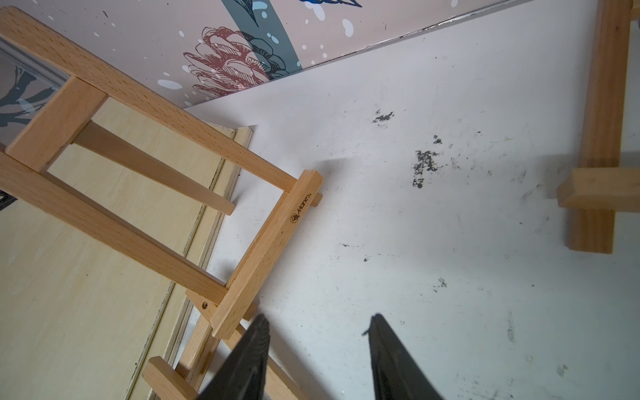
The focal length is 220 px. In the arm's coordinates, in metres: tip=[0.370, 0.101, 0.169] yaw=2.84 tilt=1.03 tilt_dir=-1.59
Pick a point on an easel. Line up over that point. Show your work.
Easel: pixel (262, 242)
Going straight down, the gripper lands at: (386, 329)
Error right in the picture: about -0.112 m
Error up in the picture: about 0.078 m
Picture right, in the arm's axes = (cos(yaw), sin(yaw)) = (cos(2.84), sin(2.84)) = (-0.955, 0.297)
Picture up, in the arm's axes = (-sin(yaw), cos(yaw)) = (-0.297, -0.955)
Move = error right * picture right + error up * picture up = -0.112 * (-0.955, 0.297) + 0.078 * (-0.297, -0.955) = (0.084, -0.108) m
New position = tip + move = (0.370, 0.101) + (0.084, -0.108) = (0.454, -0.007) m
Length of the move = sqrt(0.084^2 + (-0.108)^2) = 0.137 m
Already lined up (within 0.02 m)? 0.137 >= 0.02, so no
